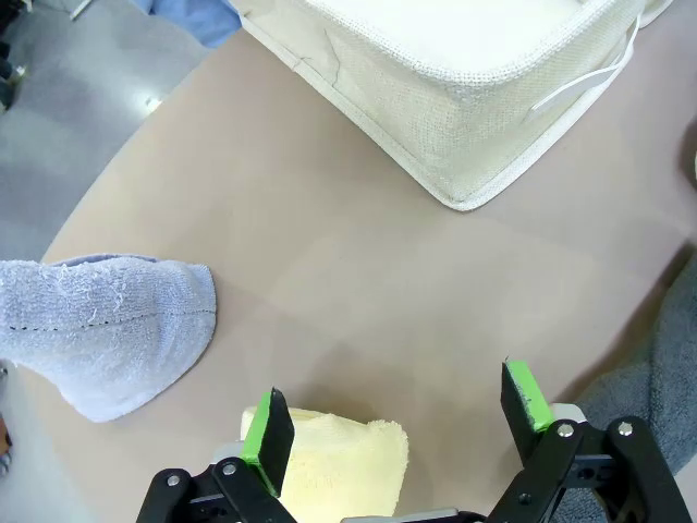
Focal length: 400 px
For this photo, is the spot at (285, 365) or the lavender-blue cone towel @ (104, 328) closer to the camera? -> The lavender-blue cone towel @ (104, 328) is closest.
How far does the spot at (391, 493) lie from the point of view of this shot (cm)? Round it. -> The spot at (391, 493) sits about 20 centimetres away.
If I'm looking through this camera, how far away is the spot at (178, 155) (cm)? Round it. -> That's 30 centimetres.
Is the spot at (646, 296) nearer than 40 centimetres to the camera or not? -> Yes
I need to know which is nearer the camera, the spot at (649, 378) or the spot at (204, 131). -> It's the spot at (649, 378).
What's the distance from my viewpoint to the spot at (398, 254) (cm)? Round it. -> That's 25 centimetres.
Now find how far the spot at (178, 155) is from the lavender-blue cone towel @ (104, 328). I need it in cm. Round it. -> It's about 18 centimetres.
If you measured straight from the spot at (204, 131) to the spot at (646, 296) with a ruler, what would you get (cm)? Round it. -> Somewhere around 36 centimetres.
